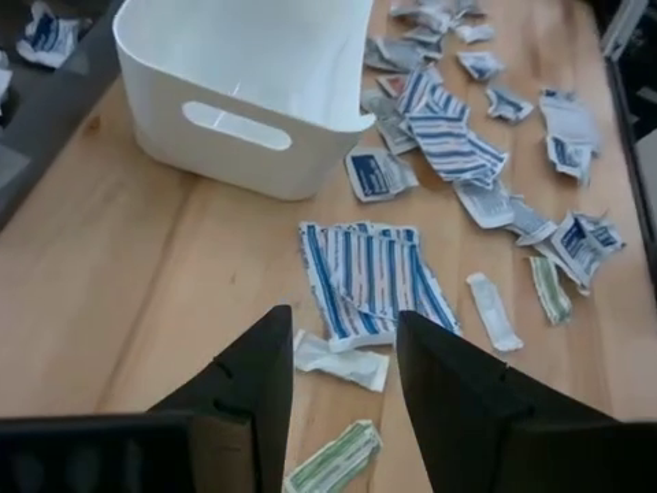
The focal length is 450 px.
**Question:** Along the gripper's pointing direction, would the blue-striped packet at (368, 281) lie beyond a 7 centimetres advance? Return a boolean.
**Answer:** true

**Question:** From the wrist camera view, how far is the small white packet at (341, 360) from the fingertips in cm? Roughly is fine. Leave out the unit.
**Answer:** 15

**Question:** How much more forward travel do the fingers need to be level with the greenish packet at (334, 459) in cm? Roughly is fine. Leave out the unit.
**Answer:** 8

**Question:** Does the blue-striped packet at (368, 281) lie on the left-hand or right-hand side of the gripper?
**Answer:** right

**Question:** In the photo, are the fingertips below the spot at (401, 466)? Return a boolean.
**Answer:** false

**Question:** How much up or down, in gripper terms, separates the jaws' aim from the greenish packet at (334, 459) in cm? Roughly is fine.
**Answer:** down 13

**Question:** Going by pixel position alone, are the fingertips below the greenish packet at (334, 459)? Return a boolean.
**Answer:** false

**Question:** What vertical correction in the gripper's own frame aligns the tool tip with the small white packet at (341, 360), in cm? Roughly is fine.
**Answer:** down 9

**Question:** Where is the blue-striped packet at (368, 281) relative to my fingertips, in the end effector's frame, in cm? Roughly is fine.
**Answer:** right 3; down 6; forward 16

